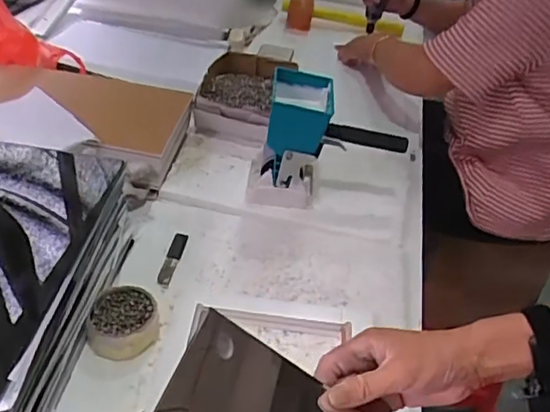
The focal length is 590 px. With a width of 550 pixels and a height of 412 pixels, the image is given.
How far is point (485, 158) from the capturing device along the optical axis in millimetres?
1196

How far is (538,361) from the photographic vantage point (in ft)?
1.635

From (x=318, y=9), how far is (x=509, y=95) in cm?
73.2

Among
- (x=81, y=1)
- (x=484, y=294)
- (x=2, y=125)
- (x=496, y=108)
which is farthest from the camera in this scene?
(x=81, y=1)

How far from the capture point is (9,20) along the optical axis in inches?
45.34

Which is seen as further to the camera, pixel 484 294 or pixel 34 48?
pixel 484 294

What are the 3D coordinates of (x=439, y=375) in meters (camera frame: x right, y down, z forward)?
(0.137, 0.142, 0.496)

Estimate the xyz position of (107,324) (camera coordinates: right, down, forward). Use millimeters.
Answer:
(-206, 146, 726)

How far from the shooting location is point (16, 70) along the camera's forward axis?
1.155 m

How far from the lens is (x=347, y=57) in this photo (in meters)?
1.361

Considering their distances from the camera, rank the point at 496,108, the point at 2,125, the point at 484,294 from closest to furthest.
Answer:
the point at 2,125
the point at 496,108
the point at 484,294

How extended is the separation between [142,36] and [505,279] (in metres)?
1.029

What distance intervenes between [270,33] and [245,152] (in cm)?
51.3

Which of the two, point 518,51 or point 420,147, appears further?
point 420,147

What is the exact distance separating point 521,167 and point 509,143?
0.049m

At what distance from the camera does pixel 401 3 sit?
53.33 inches

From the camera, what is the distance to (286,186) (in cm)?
95.1

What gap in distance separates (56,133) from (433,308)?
0.842 metres

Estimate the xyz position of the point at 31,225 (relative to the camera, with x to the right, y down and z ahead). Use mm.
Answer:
(-1143, 93, 2770)

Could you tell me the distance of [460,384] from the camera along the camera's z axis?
19.95 inches

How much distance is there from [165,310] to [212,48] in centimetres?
82.0

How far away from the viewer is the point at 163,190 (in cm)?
100.3
